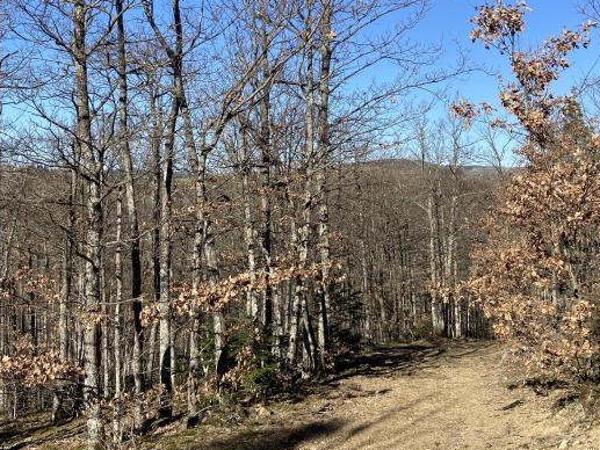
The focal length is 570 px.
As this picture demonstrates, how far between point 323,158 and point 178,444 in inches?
245

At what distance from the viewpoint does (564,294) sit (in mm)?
9041

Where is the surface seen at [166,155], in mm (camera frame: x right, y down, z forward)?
(-2175, -1131, 9217)

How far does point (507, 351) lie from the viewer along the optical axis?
1450 cm

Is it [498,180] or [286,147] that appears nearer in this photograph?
[286,147]

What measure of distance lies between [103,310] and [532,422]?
20.8 feet

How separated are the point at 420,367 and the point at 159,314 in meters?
9.02

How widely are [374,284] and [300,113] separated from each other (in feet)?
79.3

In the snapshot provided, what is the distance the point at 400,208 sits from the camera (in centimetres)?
3515

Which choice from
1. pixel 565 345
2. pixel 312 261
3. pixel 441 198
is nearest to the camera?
pixel 565 345

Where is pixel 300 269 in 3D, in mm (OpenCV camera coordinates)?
(-7, 614, 8135)

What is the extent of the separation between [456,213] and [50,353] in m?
27.3

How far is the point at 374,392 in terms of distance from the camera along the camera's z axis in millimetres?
11747

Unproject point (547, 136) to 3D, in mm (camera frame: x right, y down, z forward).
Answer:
(3551, -1290, 8318)

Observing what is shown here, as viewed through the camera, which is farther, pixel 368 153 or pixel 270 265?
pixel 368 153

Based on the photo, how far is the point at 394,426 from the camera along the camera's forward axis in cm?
941

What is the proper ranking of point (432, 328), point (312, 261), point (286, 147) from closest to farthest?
point (312, 261) < point (286, 147) < point (432, 328)

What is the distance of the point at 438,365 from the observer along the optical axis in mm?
15121

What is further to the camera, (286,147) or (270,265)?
(286,147)

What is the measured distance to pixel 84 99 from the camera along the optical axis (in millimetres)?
7938

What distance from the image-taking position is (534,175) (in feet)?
27.1

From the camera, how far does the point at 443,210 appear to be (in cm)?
3361

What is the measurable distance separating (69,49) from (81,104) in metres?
0.78
